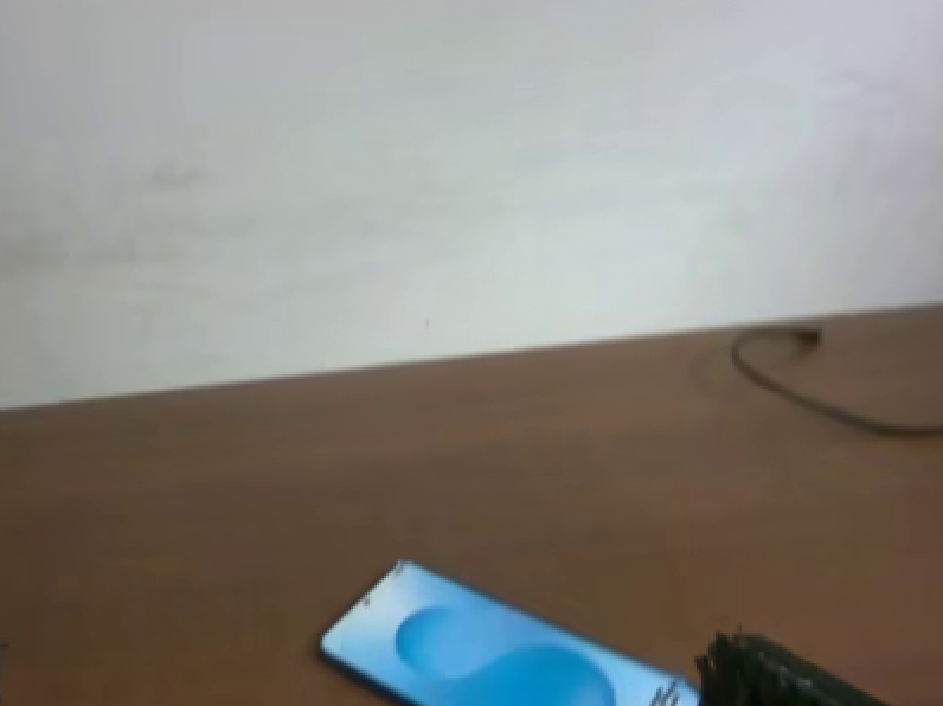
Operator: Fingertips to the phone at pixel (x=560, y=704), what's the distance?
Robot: Around 26.4 centimeters.
